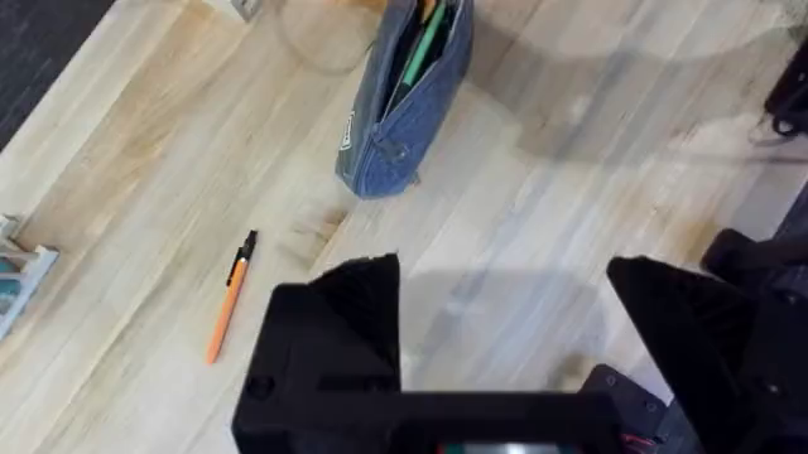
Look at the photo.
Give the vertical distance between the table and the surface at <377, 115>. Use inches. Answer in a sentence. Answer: Measured up from the table, the surface at <377, 115> is at 4 inches.
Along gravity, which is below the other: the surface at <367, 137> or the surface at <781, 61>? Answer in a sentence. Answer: Of the surface at <367, 137> and the surface at <781, 61>, the surface at <781, 61> is lower.
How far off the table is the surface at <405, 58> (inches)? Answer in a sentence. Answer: Relative to the table, the height of the surface at <405, 58> is 3 inches.
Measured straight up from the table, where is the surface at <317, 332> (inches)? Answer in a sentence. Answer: The surface at <317, 332> is 15 inches above the table.
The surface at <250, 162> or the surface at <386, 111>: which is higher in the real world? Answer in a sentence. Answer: Of the surface at <250, 162> and the surface at <386, 111>, the surface at <386, 111> is higher.
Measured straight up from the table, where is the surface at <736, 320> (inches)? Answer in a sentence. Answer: The surface at <736, 320> is 14 inches above the table.
